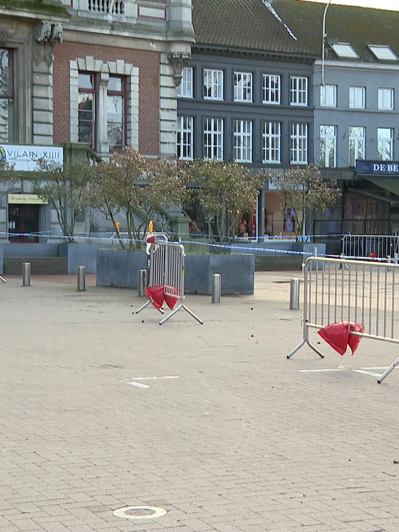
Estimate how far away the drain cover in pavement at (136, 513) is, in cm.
594.5
